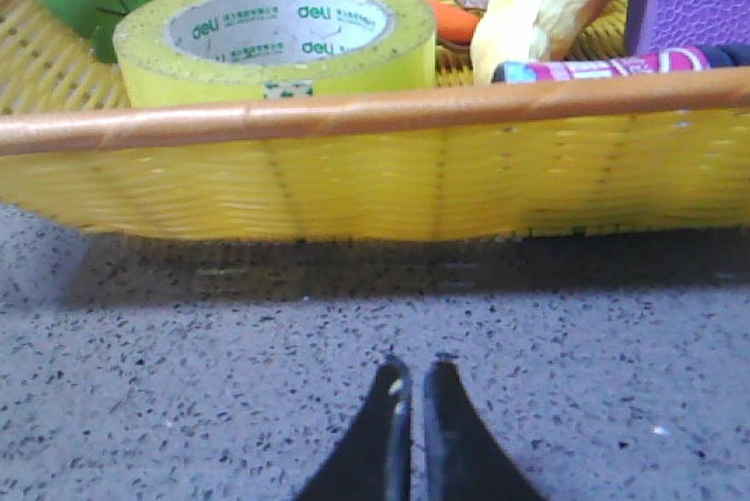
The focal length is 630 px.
<question>Where should a robot be, right or left of the yellow basket at (685, 150), to push it away from the side edge of the picture it's nearest?
[A] right
[B] left</question>
<answer>A</answer>
<question>Would a rule saying the gripper must be to the right of the tape, in the camera's view, be satisfied?
[A] yes
[B] no</question>
<answer>A</answer>
<question>Using only one horizontal arrow key, which one, left or right, walks a crosshair from the orange carrot onto the tape?
[A] left
[B] right</question>
<answer>A</answer>
